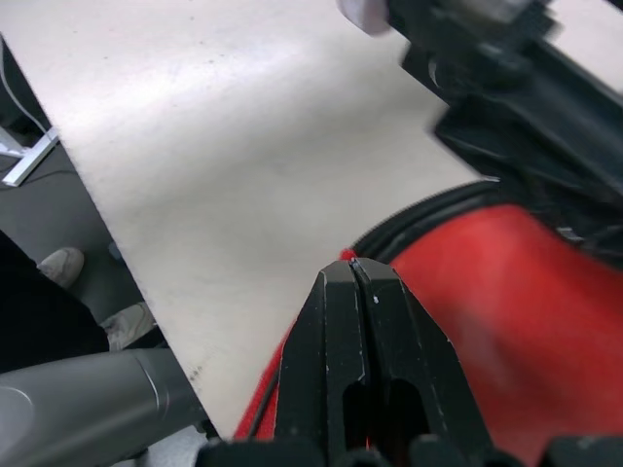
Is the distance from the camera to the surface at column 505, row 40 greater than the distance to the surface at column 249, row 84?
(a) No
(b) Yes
(a)
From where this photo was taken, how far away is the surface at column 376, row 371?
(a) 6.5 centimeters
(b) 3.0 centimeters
(a)
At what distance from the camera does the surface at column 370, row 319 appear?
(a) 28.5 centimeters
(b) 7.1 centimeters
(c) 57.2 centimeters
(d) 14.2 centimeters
(b)
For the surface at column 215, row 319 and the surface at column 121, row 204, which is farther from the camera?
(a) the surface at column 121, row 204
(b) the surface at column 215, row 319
(a)
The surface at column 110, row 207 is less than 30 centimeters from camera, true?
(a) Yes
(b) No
(a)
